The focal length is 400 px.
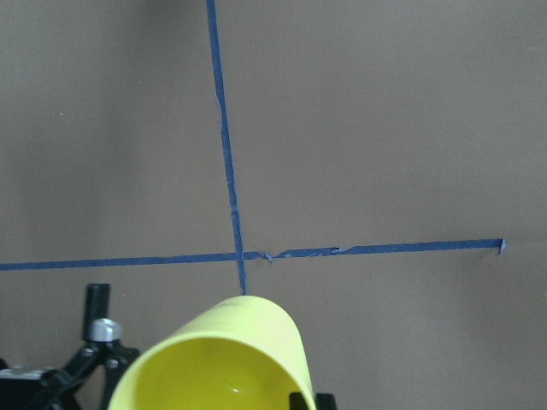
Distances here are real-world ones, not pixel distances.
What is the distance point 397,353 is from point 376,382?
47 mm

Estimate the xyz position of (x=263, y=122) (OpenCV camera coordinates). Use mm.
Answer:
(-13, -96, 467)

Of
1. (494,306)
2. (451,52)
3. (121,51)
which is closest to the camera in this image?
(451,52)

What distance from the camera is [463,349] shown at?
1.521ft

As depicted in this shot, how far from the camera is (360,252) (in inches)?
18.44

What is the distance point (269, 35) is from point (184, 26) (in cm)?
10.4

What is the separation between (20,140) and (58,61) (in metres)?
0.119

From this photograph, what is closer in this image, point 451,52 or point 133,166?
point 451,52

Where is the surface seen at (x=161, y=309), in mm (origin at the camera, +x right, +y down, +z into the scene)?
(-150, 140, 523)

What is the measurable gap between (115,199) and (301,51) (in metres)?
0.297

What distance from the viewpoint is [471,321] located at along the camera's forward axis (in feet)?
1.501

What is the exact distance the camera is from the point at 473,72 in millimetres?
422

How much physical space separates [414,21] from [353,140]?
0.461 ft

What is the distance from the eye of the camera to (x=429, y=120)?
43.6 cm

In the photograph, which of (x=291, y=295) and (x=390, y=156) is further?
(x=291, y=295)

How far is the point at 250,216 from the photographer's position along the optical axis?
485mm

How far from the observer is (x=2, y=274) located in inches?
21.98

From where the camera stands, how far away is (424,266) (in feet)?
1.503

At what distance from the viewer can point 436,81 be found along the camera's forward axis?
42.9 centimetres

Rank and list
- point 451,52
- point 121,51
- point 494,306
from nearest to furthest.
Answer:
point 451,52 < point 494,306 < point 121,51

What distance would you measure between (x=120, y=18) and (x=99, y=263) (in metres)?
0.313

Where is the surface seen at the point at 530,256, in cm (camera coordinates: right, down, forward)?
(28.4, 5.9, 43.7)

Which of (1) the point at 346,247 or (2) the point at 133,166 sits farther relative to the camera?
(2) the point at 133,166
